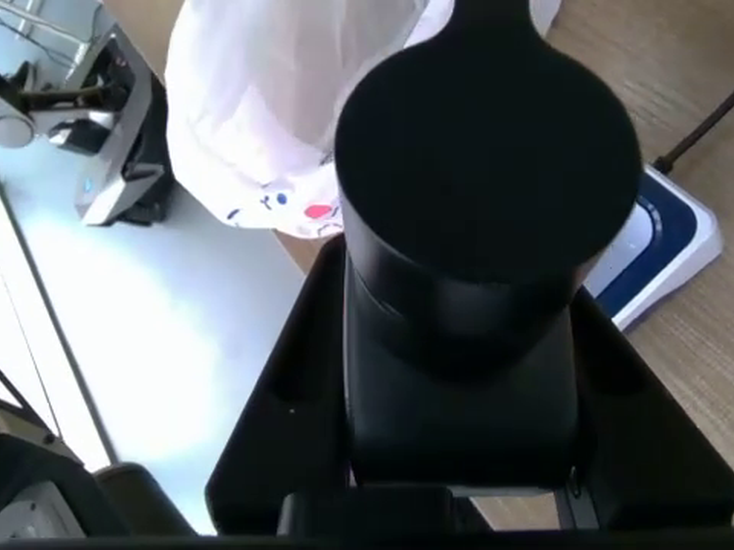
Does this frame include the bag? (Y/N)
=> Y
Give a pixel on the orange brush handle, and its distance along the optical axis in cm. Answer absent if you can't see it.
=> absent
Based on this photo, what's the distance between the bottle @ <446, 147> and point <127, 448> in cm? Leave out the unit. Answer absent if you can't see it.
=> absent
